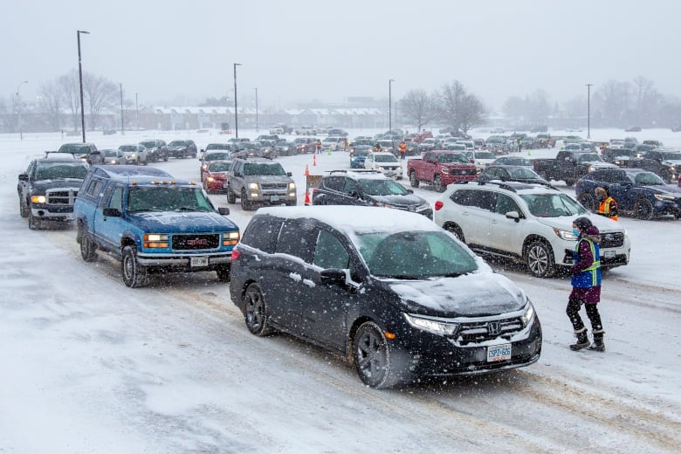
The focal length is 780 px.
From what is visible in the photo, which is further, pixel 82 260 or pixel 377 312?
pixel 82 260

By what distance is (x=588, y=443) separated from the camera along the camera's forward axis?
6312mm

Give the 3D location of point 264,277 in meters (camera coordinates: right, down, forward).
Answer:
(-0.94, 0.62, 9.63)

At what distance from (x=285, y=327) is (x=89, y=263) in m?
7.91

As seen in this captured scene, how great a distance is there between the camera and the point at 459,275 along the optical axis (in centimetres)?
839

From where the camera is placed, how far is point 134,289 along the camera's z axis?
1309 cm

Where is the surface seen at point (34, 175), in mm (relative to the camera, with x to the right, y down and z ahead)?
(-8667, -1471, 22000)

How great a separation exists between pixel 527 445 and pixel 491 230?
31.4 feet

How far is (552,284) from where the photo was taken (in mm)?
13672

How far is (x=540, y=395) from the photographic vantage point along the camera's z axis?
7.62 metres

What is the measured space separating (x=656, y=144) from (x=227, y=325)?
59.7 metres

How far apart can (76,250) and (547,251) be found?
10292mm

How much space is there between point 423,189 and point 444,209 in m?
18.0

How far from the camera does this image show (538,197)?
606 inches

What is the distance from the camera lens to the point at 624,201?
24500mm

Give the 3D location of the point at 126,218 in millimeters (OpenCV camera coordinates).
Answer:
(-3785, -146, 13719)

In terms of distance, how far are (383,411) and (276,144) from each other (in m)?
65.7

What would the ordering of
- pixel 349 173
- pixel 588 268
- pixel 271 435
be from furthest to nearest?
pixel 349 173 > pixel 588 268 > pixel 271 435

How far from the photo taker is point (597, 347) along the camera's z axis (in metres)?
9.23

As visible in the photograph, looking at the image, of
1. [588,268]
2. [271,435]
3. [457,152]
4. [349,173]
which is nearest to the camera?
[271,435]

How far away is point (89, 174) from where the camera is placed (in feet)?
54.6

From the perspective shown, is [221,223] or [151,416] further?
[221,223]
